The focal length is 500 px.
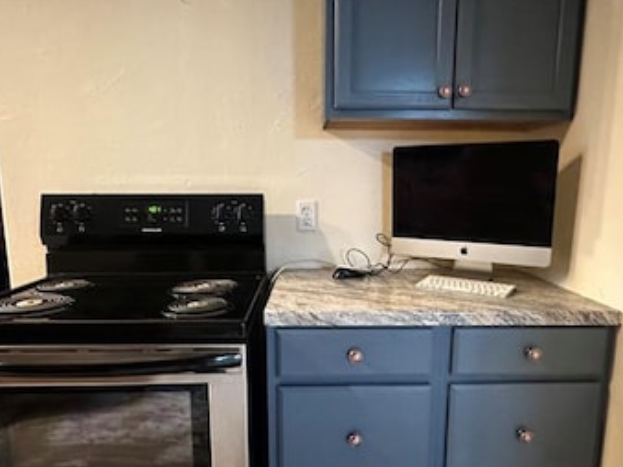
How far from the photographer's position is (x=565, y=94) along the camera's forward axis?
1545 mm

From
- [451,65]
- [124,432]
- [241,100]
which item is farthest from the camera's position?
[241,100]

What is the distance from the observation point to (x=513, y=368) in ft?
4.36

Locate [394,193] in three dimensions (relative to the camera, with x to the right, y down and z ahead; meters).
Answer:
(0.29, -0.13, 1.74)

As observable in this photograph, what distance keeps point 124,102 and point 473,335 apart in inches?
56.1

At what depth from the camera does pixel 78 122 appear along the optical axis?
1841 mm

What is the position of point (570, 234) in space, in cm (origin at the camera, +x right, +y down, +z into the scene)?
(83, 1, 158)

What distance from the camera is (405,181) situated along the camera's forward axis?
173 centimetres

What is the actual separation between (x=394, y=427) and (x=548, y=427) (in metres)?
0.44

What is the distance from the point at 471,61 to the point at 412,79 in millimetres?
183

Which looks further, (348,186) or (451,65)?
(348,186)

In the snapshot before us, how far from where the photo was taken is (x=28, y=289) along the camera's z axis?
1571mm

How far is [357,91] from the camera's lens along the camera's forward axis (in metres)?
1.57

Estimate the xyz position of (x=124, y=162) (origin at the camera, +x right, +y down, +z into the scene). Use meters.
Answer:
(-0.68, -0.25, 1.86)

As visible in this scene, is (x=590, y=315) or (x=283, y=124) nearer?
(x=590, y=315)

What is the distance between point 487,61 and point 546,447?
1147mm

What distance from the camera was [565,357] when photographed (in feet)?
4.35

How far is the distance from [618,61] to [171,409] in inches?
58.6

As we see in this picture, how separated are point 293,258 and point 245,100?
1.97ft

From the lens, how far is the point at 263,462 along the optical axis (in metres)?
1.48

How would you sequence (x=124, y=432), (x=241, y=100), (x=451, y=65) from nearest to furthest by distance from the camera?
1. (x=124, y=432)
2. (x=451, y=65)
3. (x=241, y=100)

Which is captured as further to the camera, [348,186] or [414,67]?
[348,186]

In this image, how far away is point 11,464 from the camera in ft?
3.99
